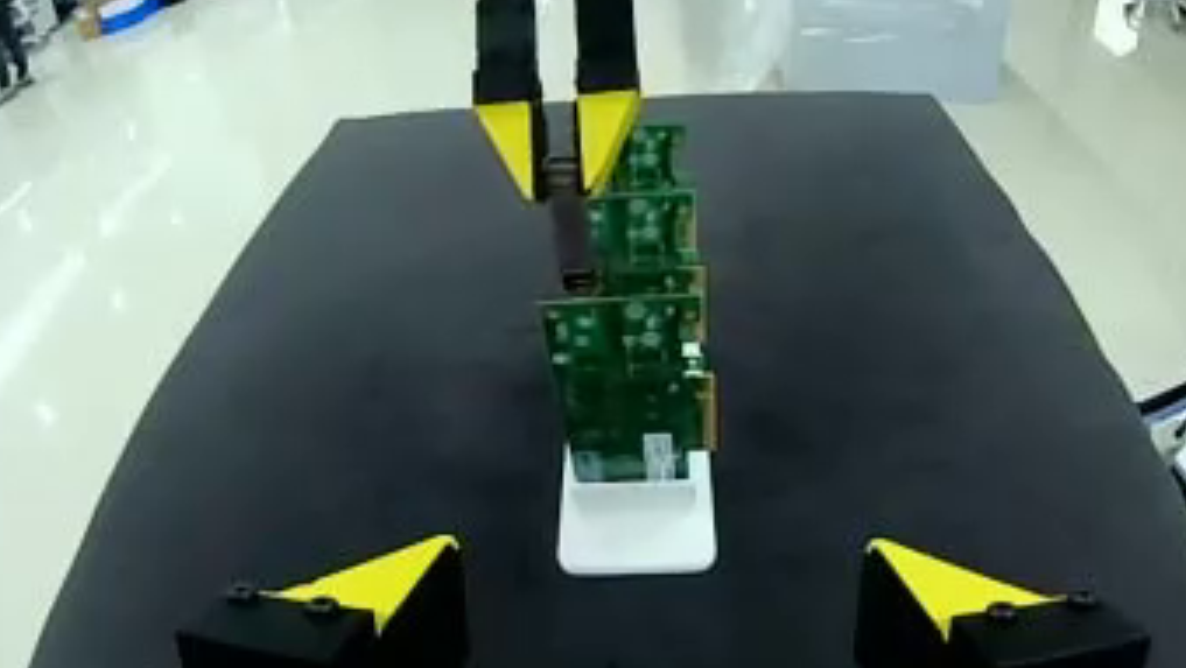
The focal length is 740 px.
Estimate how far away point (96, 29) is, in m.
4.194
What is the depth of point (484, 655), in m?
0.312
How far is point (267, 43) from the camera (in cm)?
345.9
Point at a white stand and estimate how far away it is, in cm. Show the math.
Location: (617, 526)
Edges: (560, 516), (710, 512)
Size in the image = √((710 − 560)² + (516 − 512)²) = 150 px
Real size ≈ 7.9 cm
Depth = focal length × real size ÷ size in the image = 740 × 7.9 ÷ 150 = 39.0 cm
